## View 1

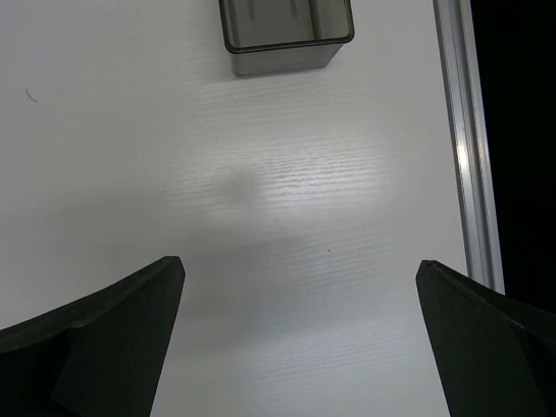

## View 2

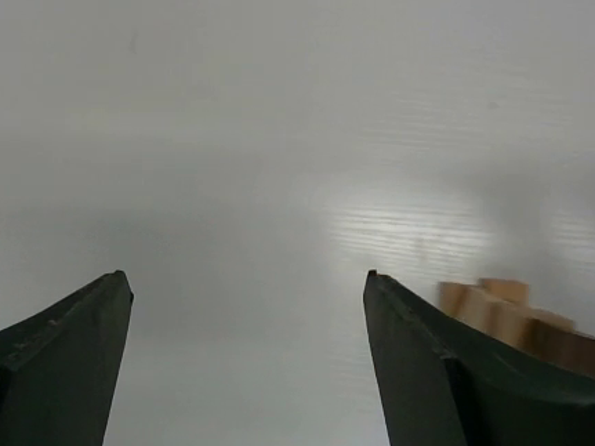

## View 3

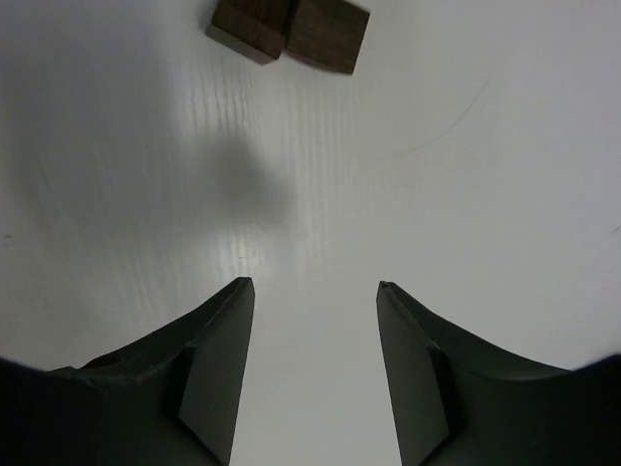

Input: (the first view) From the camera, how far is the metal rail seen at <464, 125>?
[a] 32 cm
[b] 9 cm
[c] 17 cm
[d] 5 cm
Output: a
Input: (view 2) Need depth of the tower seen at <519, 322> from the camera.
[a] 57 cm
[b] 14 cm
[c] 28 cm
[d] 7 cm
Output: c
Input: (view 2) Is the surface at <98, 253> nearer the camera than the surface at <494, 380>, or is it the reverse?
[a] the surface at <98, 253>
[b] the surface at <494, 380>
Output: b
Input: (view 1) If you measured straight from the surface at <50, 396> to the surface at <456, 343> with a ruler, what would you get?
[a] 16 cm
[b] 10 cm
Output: b
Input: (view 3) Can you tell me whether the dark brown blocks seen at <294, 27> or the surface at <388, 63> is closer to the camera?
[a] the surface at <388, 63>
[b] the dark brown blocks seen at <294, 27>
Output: b
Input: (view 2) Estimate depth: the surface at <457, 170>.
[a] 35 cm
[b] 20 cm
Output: a
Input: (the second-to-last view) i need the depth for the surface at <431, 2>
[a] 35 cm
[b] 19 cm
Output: a
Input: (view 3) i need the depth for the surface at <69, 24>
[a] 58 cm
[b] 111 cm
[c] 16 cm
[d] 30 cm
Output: c
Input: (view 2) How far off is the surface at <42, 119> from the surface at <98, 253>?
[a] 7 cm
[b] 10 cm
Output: b
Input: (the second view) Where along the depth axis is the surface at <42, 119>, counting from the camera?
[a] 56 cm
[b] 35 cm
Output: b
